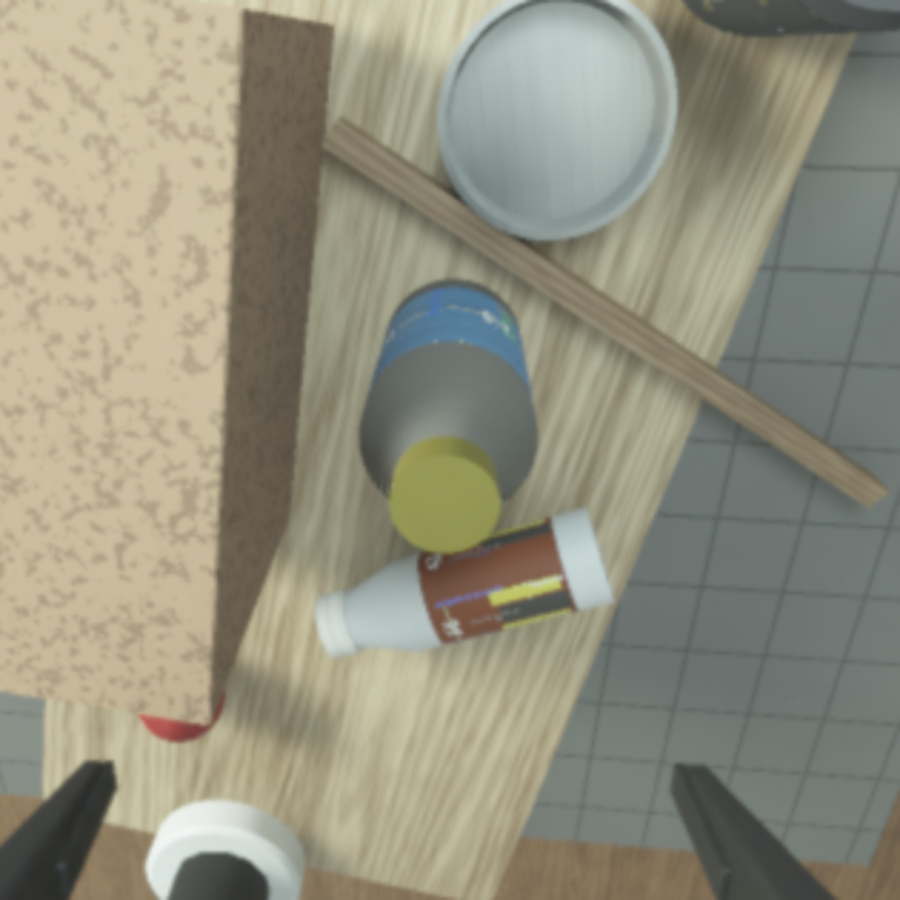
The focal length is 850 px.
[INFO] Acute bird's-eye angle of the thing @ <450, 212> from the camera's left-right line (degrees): 33
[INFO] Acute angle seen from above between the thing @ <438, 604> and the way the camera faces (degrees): 69
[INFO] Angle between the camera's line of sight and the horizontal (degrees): 65
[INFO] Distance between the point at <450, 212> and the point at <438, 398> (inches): 4.1
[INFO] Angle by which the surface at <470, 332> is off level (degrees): 90
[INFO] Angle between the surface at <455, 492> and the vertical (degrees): 90
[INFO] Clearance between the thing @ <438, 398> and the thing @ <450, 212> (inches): 0.5
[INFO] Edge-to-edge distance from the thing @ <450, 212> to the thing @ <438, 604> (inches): 2.6
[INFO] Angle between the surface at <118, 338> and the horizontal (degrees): 0
